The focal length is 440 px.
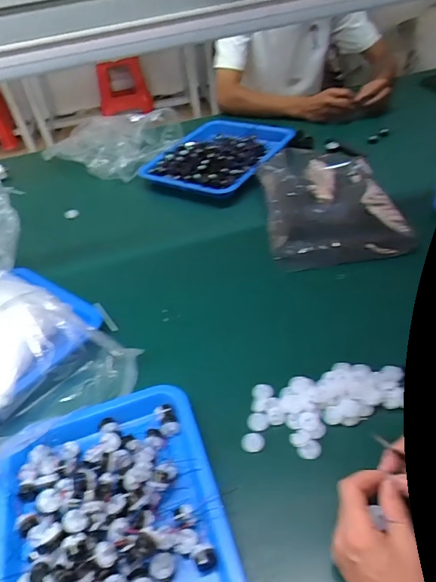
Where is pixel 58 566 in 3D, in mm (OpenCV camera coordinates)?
(-148, 256, 403)

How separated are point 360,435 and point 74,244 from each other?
670mm

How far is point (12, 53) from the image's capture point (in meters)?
0.47

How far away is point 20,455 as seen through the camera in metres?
0.50

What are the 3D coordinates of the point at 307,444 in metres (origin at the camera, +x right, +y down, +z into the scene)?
(0.102, 0.174, 0.493)

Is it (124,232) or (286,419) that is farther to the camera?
(124,232)

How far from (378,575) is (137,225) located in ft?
2.42

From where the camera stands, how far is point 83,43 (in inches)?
18.78

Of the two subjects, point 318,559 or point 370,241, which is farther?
point 370,241

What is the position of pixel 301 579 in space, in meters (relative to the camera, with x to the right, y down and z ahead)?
(0.080, 0.274, 0.414)

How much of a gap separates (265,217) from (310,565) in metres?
0.61

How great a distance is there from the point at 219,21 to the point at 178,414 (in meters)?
0.47

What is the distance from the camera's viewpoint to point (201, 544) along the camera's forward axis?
42.2cm

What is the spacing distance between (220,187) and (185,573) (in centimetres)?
72.3

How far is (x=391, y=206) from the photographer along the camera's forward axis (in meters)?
0.85

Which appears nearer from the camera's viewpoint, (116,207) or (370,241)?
(370,241)

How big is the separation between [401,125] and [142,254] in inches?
31.58

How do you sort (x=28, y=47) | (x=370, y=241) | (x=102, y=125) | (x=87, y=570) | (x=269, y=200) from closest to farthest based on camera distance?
(x=87, y=570) → (x=28, y=47) → (x=370, y=241) → (x=269, y=200) → (x=102, y=125)

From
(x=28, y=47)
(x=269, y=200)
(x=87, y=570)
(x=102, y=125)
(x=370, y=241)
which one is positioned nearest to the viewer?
(x=87, y=570)

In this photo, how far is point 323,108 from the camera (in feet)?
3.95

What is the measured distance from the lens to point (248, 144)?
1.08 meters

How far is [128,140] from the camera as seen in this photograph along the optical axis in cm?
113.7

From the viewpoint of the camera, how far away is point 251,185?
0.94m
